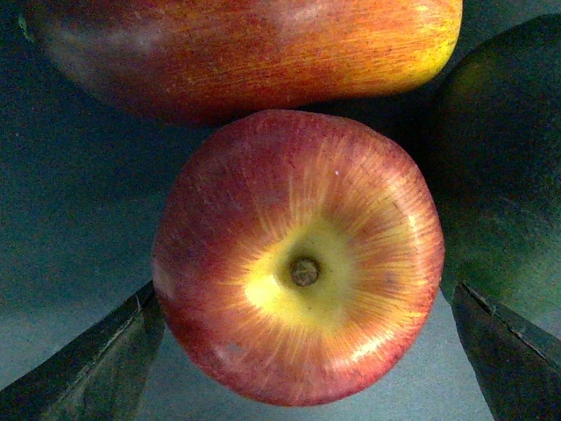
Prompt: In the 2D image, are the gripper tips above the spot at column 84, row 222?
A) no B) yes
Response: A) no

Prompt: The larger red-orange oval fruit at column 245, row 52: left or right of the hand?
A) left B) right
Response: A) left

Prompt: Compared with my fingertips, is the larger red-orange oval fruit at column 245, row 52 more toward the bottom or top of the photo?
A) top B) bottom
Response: A) top

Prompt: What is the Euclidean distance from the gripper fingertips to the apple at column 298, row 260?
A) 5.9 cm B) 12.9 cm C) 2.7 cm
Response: C) 2.7 cm

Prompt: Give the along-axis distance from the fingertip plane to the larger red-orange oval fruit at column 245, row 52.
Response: 1.1 cm

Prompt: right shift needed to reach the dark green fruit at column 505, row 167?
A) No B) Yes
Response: B) Yes

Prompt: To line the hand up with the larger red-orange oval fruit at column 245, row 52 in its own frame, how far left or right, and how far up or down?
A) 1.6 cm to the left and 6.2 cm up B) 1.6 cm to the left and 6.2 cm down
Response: A) 1.6 cm to the left and 6.2 cm up

